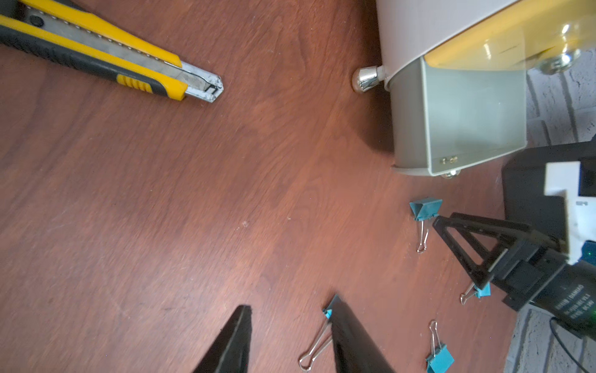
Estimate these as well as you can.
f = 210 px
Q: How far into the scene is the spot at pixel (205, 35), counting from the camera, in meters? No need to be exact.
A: About 0.17 m from the camera.
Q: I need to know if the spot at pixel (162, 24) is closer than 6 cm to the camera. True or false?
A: False
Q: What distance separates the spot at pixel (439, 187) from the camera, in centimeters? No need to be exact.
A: Looks like 35 cm.
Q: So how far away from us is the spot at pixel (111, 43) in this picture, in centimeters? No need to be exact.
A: About 13 cm.
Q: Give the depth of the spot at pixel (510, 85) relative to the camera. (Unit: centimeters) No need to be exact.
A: Estimated at 26 cm.
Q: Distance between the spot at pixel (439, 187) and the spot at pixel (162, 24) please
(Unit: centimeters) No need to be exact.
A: I get 40 cm.
